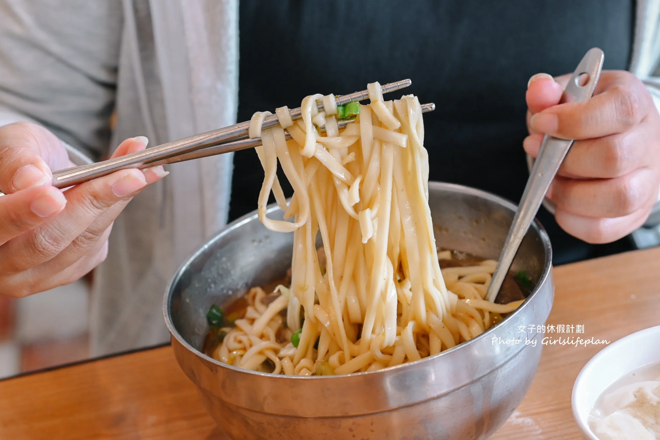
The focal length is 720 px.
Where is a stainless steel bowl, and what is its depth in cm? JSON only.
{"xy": [364, 396], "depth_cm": 28.7}
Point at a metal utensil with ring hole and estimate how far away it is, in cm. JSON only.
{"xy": [545, 168], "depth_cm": 37.2}
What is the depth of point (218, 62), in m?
0.490
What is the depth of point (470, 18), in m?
0.494
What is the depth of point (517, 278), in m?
0.392
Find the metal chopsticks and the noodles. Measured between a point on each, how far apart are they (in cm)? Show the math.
Metal chopsticks: at (190, 145), depth ≈ 31.6 cm
Noodles: at (358, 252), depth ≈ 36.6 cm
Difference in the image plane ≈ 8.9 cm
Depth difference = 36.6 − 31.6 = 5.0 cm
Straight-line distance = √(difference in the image plane² + depth difference²) = √(8.9² + 5.0²) = 10.2 cm
